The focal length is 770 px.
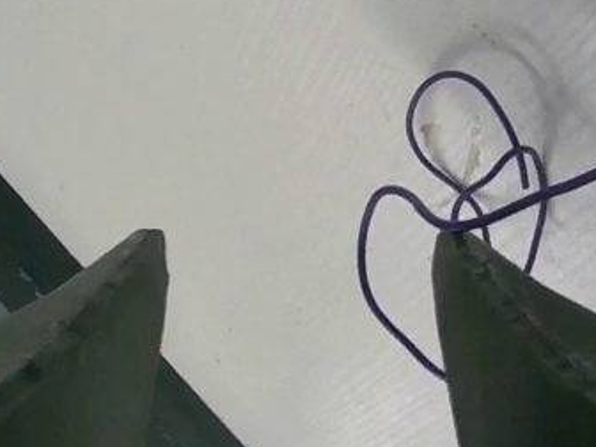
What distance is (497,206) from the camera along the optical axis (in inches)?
8.71

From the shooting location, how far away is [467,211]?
0.752 feet

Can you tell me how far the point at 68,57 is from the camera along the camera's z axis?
0.325 meters

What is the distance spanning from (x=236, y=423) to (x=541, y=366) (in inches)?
12.81

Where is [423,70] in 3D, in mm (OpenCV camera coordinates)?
(35, -43, 213)

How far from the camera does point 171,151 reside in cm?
31.1

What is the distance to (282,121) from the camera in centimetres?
26.0

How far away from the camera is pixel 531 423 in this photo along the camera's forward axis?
0.289 feet

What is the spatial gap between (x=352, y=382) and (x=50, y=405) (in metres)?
0.238

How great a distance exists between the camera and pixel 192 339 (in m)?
0.380

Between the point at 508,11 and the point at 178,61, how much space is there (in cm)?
13.4

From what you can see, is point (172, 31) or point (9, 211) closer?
point (172, 31)

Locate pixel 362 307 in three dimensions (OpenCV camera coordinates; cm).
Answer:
(2.4, 3.0, 28.4)

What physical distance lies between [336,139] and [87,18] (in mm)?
123

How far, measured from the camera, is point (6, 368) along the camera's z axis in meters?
0.082

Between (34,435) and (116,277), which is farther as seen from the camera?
(116,277)

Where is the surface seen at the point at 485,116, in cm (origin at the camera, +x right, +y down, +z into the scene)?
(5.1, -3.0, 20.8)

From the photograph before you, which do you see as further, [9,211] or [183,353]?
[9,211]

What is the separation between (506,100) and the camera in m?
0.201

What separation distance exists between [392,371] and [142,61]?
15.2 cm

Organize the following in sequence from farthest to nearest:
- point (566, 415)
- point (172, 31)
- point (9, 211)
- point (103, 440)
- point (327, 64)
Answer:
point (9, 211) > point (172, 31) > point (327, 64) > point (103, 440) > point (566, 415)

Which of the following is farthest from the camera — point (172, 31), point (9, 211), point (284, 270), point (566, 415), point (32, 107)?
point (9, 211)

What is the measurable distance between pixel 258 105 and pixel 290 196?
36 mm
